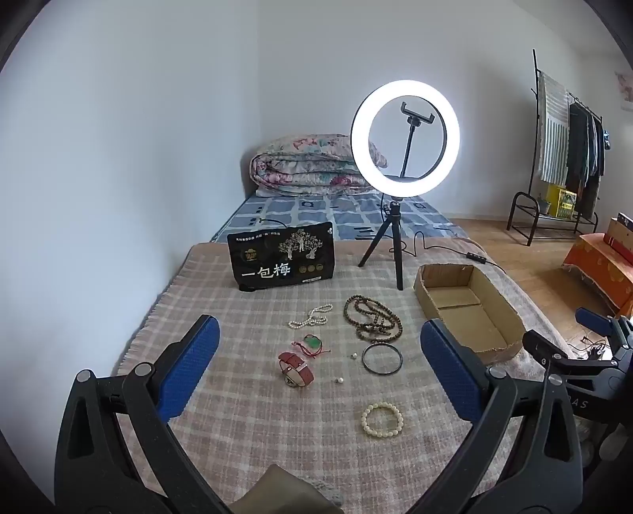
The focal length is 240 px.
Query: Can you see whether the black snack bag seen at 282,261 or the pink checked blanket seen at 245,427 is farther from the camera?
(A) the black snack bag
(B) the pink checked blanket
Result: A
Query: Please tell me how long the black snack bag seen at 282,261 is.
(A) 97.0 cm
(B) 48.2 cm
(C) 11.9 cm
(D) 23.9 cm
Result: D
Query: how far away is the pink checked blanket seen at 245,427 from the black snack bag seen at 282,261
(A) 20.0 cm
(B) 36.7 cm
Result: B
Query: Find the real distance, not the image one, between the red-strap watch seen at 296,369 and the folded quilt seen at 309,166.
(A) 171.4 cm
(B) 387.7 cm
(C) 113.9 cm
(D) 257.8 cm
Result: C
